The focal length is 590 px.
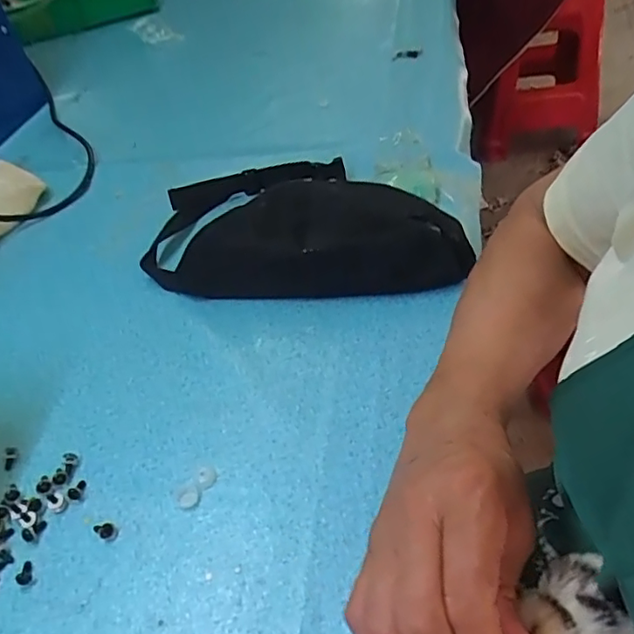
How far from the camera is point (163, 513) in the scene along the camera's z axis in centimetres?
42.0

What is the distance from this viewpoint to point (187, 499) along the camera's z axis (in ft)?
1.39

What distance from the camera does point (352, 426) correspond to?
452 millimetres

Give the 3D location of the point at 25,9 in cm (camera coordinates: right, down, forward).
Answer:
(-36.9, -39.0, 74.3)

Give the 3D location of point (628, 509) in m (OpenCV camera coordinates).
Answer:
(0.125, 0.077, 0.236)

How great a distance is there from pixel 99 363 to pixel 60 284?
12.7cm

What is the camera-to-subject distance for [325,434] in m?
0.45

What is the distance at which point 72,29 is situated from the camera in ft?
2.82

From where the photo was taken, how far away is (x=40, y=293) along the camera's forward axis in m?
0.59

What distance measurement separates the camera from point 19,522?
420 mm

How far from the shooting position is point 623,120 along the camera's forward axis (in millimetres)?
352

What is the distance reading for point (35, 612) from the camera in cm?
38.1

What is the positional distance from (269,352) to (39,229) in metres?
0.33

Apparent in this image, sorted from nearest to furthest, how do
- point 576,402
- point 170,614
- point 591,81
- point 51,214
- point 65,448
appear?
point 576,402 → point 170,614 → point 65,448 → point 51,214 → point 591,81

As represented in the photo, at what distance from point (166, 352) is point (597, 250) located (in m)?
0.36

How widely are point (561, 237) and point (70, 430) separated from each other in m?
0.40

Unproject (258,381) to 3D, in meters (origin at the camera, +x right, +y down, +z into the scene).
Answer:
(-0.050, 0.054, 0.493)

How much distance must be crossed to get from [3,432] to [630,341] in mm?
461

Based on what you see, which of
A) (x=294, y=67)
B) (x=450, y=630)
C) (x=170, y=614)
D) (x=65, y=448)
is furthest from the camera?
(x=294, y=67)

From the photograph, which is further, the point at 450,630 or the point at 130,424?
the point at 130,424

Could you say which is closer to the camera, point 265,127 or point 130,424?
point 130,424

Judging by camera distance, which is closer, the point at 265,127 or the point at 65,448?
the point at 65,448

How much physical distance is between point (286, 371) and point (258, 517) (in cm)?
13.1
